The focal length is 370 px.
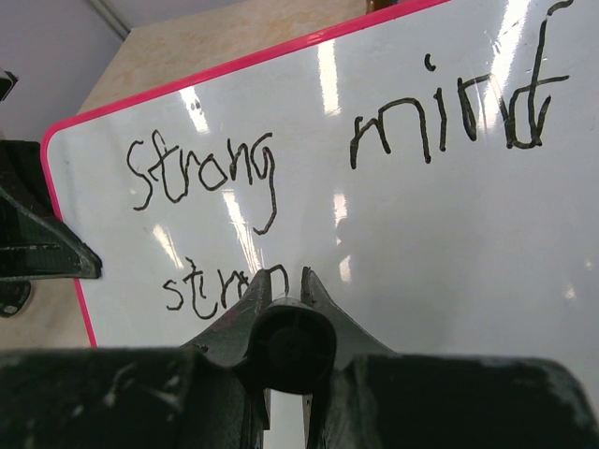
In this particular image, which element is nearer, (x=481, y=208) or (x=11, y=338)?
(x=481, y=208)

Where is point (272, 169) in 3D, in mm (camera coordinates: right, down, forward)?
(-15, -32, 201)

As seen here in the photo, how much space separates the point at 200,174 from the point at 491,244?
0.161 meters

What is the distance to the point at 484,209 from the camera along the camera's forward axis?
0.163m

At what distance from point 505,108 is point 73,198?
275mm

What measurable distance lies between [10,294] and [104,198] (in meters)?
0.363

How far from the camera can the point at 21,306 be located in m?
0.502

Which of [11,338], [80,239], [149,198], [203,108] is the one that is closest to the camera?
[203,108]

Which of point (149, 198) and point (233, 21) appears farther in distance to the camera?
point (233, 21)

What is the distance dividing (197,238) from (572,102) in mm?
200

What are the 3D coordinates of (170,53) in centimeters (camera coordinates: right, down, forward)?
(-24.6, -33.1, 69.4)

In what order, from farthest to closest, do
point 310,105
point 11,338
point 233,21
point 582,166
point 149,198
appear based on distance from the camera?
point 233,21 > point 11,338 > point 149,198 > point 310,105 > point 582,166

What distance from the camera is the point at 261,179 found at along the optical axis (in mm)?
205

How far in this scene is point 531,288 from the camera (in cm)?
16.4

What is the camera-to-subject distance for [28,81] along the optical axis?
70.7 cm

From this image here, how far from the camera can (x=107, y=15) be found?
2.657 feet

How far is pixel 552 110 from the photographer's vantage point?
0.146 m

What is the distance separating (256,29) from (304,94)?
50.1 cm

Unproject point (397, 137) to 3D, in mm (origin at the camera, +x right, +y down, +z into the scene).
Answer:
(46, -42, 173)

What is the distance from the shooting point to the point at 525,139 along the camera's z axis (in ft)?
0.499

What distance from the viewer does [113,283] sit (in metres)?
0.265

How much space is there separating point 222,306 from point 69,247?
126 mm

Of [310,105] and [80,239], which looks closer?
[310,105]
